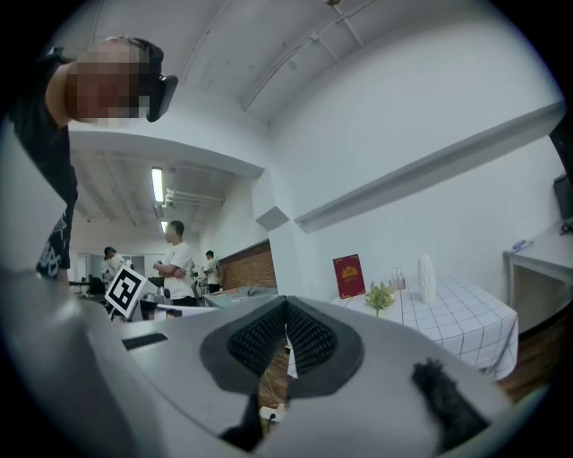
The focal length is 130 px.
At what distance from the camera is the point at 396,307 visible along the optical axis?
471mm

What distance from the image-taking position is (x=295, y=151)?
4.481 ft

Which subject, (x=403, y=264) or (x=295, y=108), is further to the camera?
(x=295, y=108)

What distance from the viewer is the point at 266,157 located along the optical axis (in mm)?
1555

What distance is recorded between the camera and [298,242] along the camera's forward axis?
131.5 centimetres

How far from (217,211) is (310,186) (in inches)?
126.33

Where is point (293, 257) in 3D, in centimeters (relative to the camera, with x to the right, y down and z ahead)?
(4.9, 28.1, 130.1)

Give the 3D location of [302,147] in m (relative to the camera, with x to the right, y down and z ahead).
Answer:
(0.148, -0.866, 1.302)

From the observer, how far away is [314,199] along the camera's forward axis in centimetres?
117.5

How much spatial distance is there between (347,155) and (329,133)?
32.0 cm

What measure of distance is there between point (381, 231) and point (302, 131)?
1.291 meters

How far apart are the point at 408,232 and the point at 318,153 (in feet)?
3.289

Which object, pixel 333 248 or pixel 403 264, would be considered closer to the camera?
pixel 403 264

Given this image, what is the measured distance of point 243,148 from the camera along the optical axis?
1.362 metres

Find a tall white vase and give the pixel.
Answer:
(427, 278)

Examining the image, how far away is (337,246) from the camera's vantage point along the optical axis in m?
1.173

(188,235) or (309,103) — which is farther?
(188,235)

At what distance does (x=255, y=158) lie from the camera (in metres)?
1.435

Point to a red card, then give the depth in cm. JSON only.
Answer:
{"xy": [349, 269], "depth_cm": 83.0}
